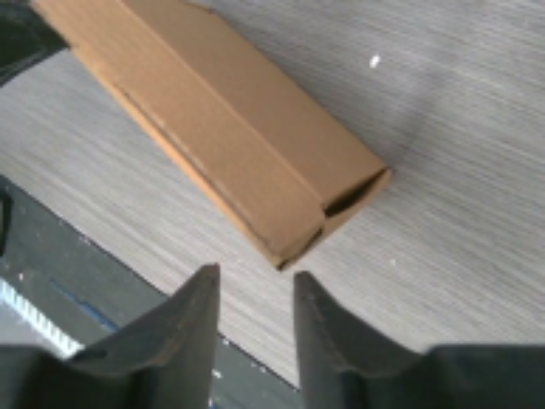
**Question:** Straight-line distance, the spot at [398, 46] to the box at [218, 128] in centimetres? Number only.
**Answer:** 10

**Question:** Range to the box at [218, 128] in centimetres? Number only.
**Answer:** 15

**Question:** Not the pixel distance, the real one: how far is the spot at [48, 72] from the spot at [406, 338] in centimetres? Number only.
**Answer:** 29

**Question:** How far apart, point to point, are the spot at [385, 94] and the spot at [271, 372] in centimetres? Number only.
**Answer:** 18

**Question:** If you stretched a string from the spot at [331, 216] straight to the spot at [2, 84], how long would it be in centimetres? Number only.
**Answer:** 14

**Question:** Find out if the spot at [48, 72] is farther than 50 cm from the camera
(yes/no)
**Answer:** no

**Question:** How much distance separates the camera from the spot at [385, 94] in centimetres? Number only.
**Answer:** 20

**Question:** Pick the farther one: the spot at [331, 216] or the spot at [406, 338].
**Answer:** spot at [406, 338]

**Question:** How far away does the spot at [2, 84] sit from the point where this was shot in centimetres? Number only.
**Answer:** 17

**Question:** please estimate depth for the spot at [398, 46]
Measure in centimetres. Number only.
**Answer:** 19

